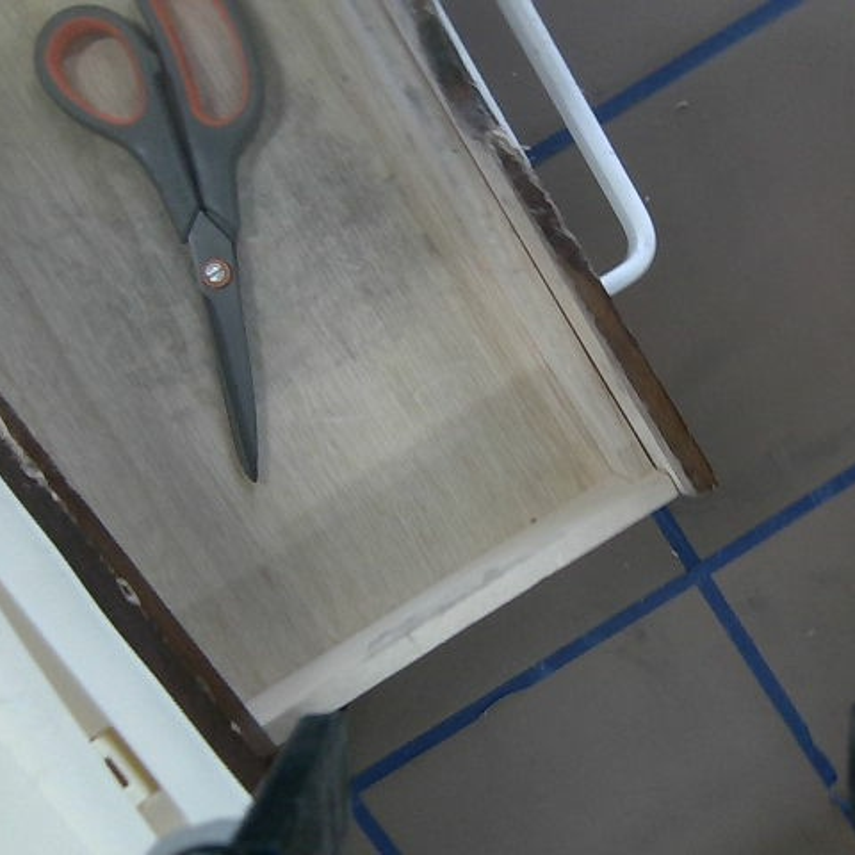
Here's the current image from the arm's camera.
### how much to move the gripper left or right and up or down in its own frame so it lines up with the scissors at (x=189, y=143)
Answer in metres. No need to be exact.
left: 0.14 m, then up: 0.15 m

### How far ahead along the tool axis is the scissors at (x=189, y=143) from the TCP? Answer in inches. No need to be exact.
around 7 in

